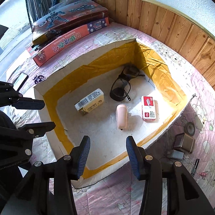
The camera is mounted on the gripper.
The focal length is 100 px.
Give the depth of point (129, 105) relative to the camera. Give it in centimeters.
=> approx. 29 cm
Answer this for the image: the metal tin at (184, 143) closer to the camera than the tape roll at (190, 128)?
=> yes
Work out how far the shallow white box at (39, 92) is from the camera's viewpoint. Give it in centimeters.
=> approx. 20 cm
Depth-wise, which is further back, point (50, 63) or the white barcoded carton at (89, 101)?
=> point (50, 63)
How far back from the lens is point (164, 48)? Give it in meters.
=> approx. 0.40 m
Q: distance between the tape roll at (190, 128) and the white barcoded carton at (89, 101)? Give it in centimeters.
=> approx. 33 cm
